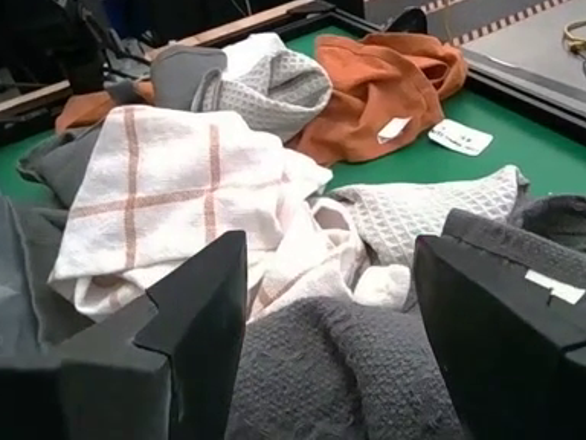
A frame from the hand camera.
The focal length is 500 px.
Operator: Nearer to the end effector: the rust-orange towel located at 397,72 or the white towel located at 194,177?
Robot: The white towel — that one's closer.
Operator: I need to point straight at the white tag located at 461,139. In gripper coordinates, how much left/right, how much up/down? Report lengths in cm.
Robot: In the gripper's own frame, pointing the fingers straight at the white tag located at 461,139 calls for a shift of 14.7cm to the right and 8.0cm down.
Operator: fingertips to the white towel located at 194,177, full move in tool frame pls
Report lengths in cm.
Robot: It's 7.1cm to the left, 6.4cm down and 20.2cm forward.
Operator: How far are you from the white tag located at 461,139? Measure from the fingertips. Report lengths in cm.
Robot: 37.6cm.
